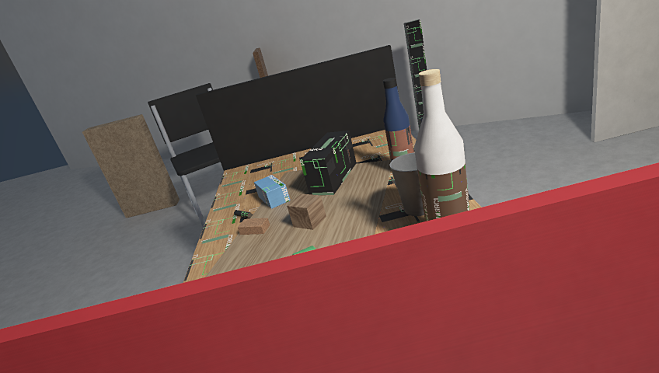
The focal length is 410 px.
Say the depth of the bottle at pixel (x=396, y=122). Roughly 0.953 metres
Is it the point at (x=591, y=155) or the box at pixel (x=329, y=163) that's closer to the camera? The box at pixel (x=329, y=163)
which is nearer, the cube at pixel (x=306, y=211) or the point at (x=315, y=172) The cube at pixel (x=306, y=211)
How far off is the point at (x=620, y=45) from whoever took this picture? Roughly 2.325 metres
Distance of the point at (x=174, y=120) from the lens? Roughly 2.722 metres
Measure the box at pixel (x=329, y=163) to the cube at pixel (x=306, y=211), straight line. Roughly 0.170 metres
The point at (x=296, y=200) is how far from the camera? Roughly 0.889 metres
